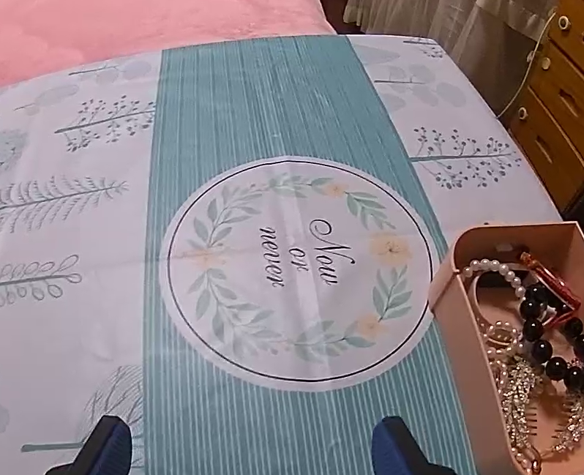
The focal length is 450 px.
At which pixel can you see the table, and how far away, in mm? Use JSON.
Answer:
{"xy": [61, 307], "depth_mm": 293}

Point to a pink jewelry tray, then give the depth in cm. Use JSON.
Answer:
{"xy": [577, 248], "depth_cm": 30.9}

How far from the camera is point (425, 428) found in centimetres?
25.7

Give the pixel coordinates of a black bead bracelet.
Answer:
(562, 343)

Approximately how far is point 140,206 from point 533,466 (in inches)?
13.90

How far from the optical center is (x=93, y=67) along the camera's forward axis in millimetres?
493

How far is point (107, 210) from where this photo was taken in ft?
1.148

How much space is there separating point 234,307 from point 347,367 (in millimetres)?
86

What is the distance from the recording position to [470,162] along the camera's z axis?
0.412 metres

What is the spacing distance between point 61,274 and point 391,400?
0.837 feet

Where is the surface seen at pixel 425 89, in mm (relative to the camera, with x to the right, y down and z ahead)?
(153, -172, 483)

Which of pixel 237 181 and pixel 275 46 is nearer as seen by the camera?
pixel 237 181

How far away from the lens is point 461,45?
1126 mm

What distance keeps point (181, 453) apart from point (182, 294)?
111 millimetres

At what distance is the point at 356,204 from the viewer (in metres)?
0.366

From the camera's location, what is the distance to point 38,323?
28.4 cm

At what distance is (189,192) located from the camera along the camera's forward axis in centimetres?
36.5

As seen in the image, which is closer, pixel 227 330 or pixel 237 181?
pixel 227 330

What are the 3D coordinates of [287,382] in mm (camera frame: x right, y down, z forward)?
(-2, 90, 272)

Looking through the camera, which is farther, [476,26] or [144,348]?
[476,26]
